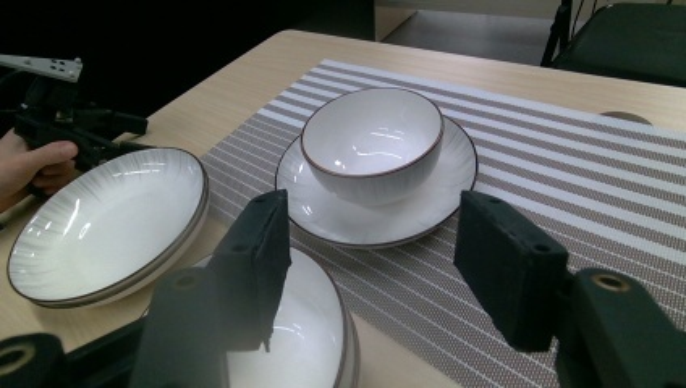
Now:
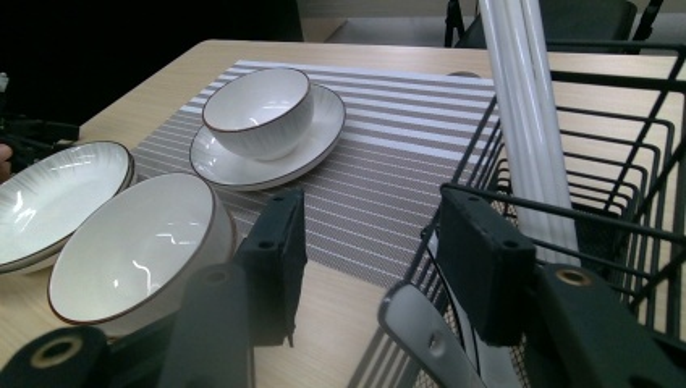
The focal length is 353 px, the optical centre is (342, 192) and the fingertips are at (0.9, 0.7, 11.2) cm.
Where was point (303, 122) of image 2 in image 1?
[430, 168]
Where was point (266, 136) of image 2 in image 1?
[384, 185]
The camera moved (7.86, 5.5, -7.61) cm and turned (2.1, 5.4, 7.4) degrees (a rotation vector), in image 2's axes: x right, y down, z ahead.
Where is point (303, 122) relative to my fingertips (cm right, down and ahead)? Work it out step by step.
Match in image 1: (430, 168)
Lens distortion: small
Corrected for the turn = (430, 168) rotated by (-2.1, -5.4, -7.4) degrees = (392, 172)
Shift in x = 392 - 303 = 89 px
Pixels from centre = 392 - 342 = 50 px
Depth = (focal length · move right - pixels from centre · move ahead) / shift = (353 · 7.86 - 50 · (-7.61)) / 89 = (2774.58 - (-380.5)) / 89 = 3155.08 / 89 = 35.5 cm
Right of the camera = (x - centre x) · depth / focal length = (303 - 342) · 35.5 / 353 = -3.9 cm
Down from the camera = (y - centre y) · depth / focal length = (122 - 192) · 35.5 / 353 = -7.0 cm
Offset = (right, down, depth) - fingertips = (-3.9, -7.0, 35.5) - (0.9, 0.7, 11.2) = (-4.8, -7.7, 24.3) cm
Is that point where the fingertips would close? no
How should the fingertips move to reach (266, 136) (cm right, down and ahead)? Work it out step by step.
Match in image 1: (384, 185)
Lens distortion: small
Corrected for the turn = (384, 185) rotated by (-2.1, -5.4, -7.4) degrees = (350, 195)
Shift in x = 350 - 266 = 84 px
Pixels from centre = 350 - 342 = 8 px
Depth = (focal length · move right - pixels from centre · move ahead) / shift = (353 · 7.86 - 8 · (-7.61)) / 84 = (2774.58 - (-60.88)) / 84 = 2835.46 / 84 = 33.8 cm
Right of the camera = (x - centre x) · depth / focal length = (266 - 342) · 33.8 / 353 = -7.3 cm
Down from the camera = (y - centre y) · depth / focal length = (136 - 192) · 33.8 / 353 = -5.4 cm
Offset = (right, down, depth) - fingertips = (-7.3, -5.4, 33.8) - (0.9, 0.7, 11.2) = (-8.2, -6.1, 22.6) cm
Is that point where the fingertips would close? no
